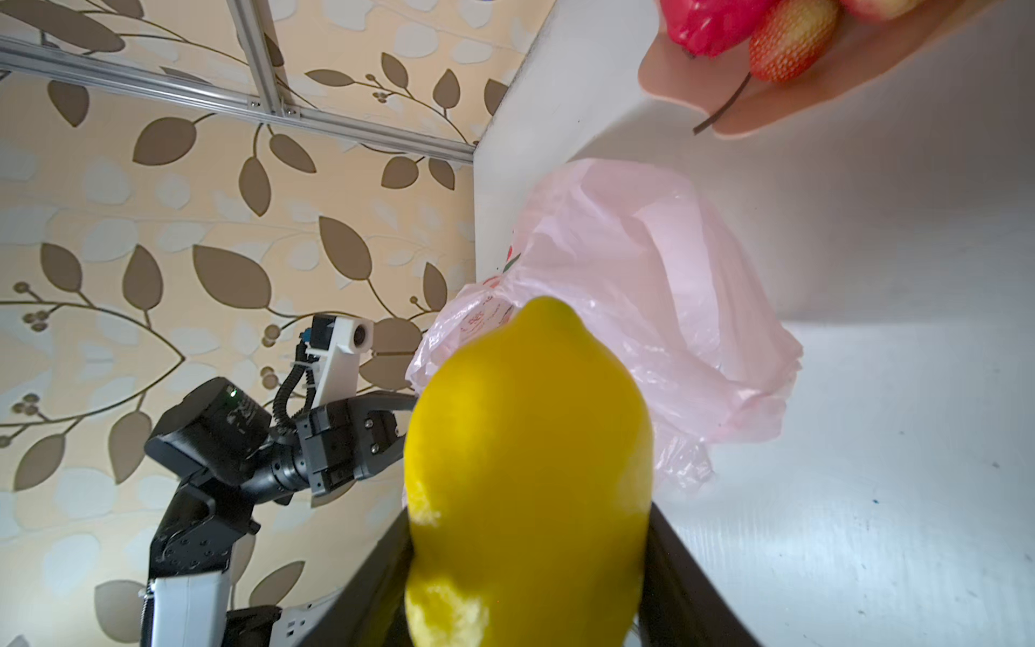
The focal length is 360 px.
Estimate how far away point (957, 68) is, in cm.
16.5
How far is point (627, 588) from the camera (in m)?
0.074
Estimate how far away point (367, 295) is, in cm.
80.7
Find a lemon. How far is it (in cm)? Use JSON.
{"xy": [530, 441], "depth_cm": 7.2}
